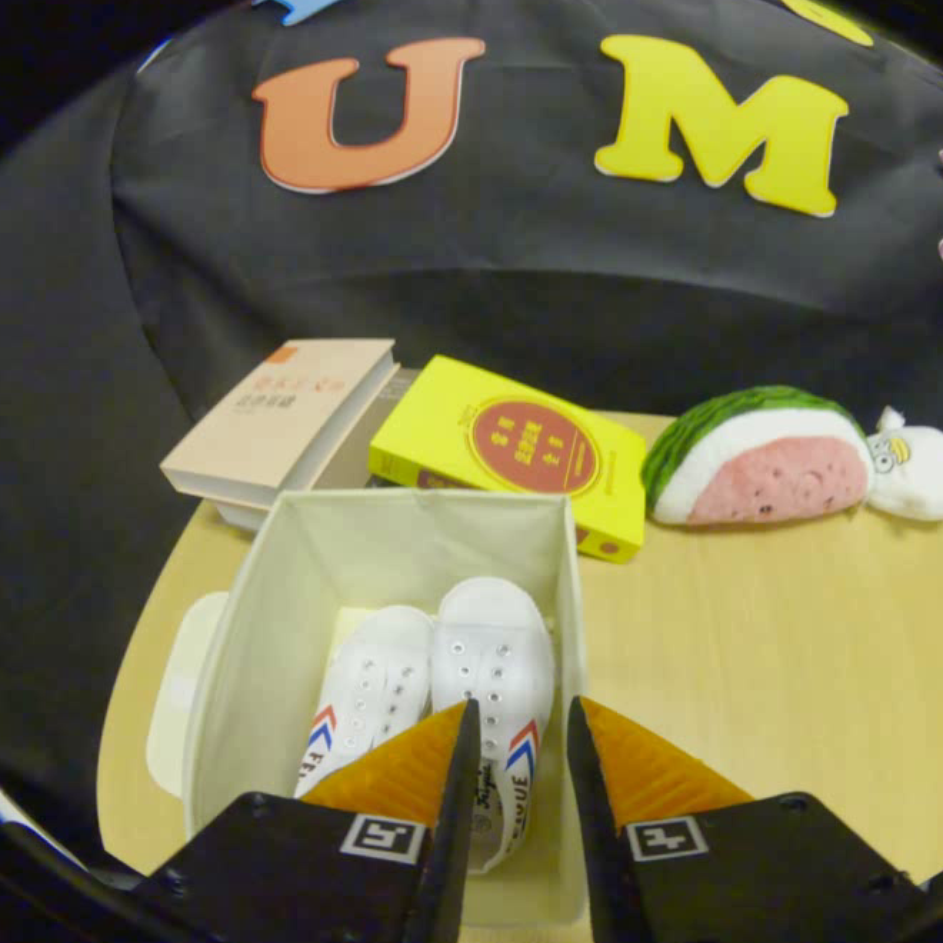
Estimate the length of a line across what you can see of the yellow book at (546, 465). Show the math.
Physical span ≈ 27.6 cm
Edges: (394, 409), (643, 502)
Span in pixels = √((643 − 394)² + (502 − 409)²) = 266 px
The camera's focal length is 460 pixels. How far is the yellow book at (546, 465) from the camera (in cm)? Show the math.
Depth = focal length × physical span / span in pixels = 460 × 27.6 / 266 = 47.7 cm
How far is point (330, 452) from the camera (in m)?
0.407
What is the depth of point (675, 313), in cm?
56.1
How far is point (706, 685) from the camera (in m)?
0.364
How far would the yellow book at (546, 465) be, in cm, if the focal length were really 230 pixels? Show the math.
Depth = focal length × physical span / span in pixels = 230 × 27.6 / 266 = 23.9 cm
